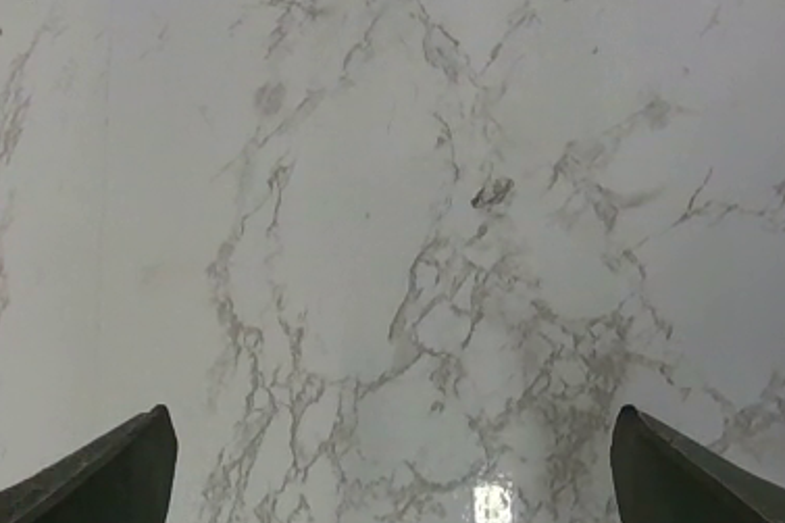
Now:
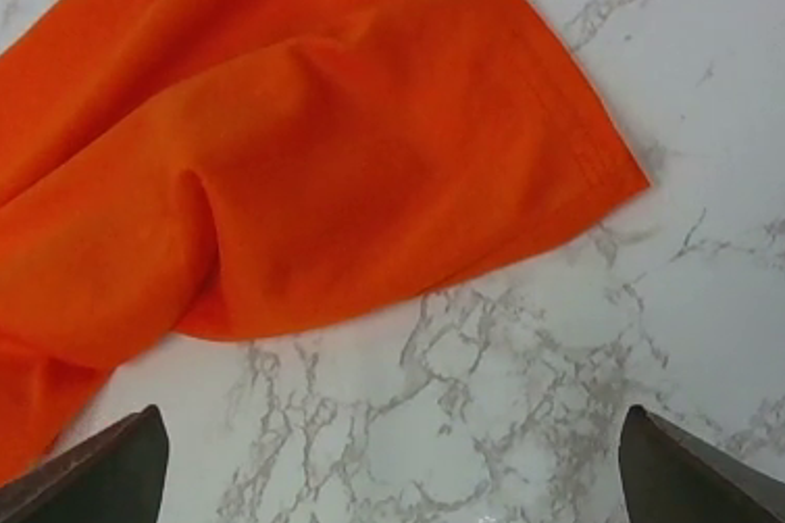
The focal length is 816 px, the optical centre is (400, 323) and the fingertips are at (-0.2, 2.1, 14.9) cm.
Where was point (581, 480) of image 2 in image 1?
[581, 458]
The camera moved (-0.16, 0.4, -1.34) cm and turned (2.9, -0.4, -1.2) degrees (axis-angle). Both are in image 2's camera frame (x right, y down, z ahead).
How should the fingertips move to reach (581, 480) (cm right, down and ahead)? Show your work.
Match in image 1: (581, 458)
Lens distortion: small
Without the rotation = (581, 458) rotated by (-2.9, 0.4, 1.2) degrees = (585, 505)
Parallax in y = 505 - 480 = 25 px
Pixels from centre = 505 - 323 = 182 px
Depth = (focal length * move down - pixels from centre * move ahead) / parallax = (816 * 0.4 - 182 * (-1.34)) / 25 = (326.4 - (-243.88)) / 25 = 570.28 / 25 = 22.8 cm
Right of the camera = (x - centre x) * depth / focal length = (581 - 400) * 22.8 / 816 = 5.1 cm
Down from the camera = (y - centre y) * depth / focal length = (480 - 323) * 22.8 / 816 = 4.4 cm
From the fingertips = (right, down, depth) - fingertips = (5.1, 4.4, 22.8) - (-0.2, 2.1, 14.9) = (5.3, 2.3, 7.9) cm
Between the fingers? no
